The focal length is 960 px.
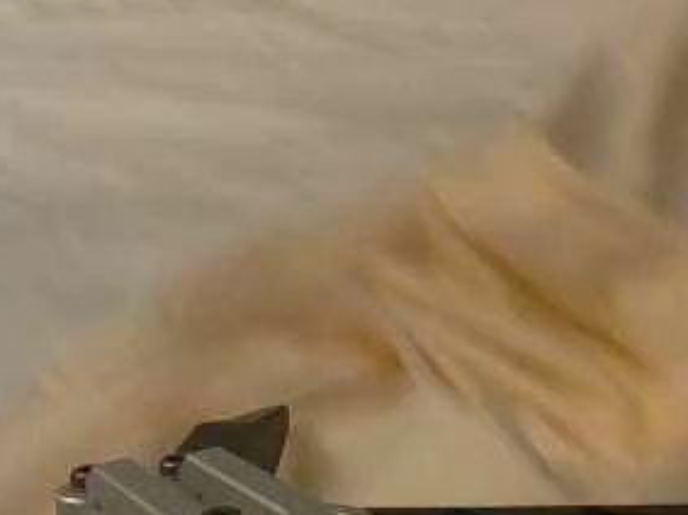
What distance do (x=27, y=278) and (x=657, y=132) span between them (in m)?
0.256

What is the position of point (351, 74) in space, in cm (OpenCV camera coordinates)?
(0.6, -11.6, 60.0)

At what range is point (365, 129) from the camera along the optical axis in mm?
523

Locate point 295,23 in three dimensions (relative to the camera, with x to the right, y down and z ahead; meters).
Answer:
(-0.033, -0.163, 0.664)

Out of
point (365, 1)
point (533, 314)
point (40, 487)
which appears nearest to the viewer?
point (40, 487)

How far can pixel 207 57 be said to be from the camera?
24.01 inches

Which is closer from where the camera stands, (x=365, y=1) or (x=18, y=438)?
(x=18, y=438)

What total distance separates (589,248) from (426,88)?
29.3 cm

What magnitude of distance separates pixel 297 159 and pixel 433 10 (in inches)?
10.96

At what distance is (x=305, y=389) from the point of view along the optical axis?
304mm

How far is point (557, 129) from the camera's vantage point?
39.3 cm

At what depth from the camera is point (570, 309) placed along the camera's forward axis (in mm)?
321

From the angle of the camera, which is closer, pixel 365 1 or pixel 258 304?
pixel 258 304

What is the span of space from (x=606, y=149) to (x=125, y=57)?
0.338 metres

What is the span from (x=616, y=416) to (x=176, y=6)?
0.508 metres

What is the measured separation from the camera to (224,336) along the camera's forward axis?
32.7 centimetres

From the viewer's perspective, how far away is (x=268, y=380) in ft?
1.011

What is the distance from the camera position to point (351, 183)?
0.458 metres

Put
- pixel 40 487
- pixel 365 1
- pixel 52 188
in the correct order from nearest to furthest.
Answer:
pixel 40 487, pixel 52 188, pixel 365 1

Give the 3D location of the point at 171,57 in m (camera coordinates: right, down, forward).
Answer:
(-0.106, -0.126, 0.608)

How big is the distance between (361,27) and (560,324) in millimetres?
409

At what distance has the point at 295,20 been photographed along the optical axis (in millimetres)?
670
